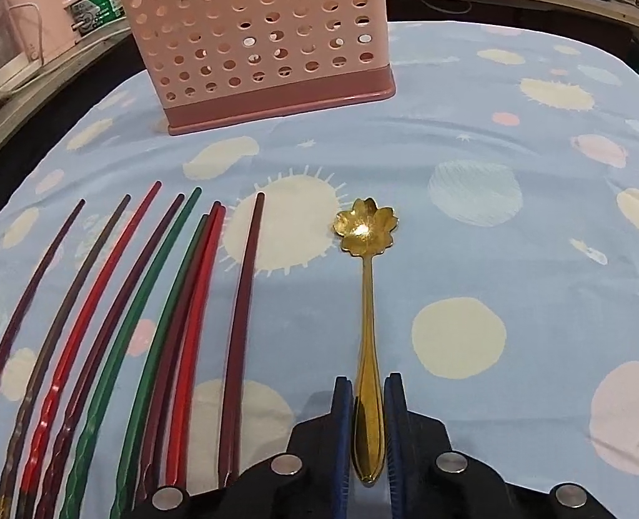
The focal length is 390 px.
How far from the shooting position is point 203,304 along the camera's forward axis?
16.8cm

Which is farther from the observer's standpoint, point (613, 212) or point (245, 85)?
point (245, 85)

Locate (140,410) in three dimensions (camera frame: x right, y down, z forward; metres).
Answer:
(-0.075, 0.059, 0.138)

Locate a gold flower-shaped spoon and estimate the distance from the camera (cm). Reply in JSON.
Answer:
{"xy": [367, 274], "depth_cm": 16.0}

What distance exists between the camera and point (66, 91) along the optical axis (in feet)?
1.76

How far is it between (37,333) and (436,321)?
0.22 meters

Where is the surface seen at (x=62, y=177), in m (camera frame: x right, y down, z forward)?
(-0.246, -0.083, 0.304)

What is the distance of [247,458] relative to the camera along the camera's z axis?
120mm

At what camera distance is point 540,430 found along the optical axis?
0.342 ft

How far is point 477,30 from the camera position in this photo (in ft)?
1.21

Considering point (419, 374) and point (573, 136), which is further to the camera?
point (573, 136)

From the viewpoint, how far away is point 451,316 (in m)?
0.14

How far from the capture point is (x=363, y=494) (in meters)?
0.10

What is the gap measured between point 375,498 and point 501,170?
0.559 feet

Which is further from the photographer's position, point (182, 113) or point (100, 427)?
point (182, 113)

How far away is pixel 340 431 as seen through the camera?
8.4 cm

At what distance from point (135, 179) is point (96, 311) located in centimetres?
11.5

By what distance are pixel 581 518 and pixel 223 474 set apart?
0.367 feet
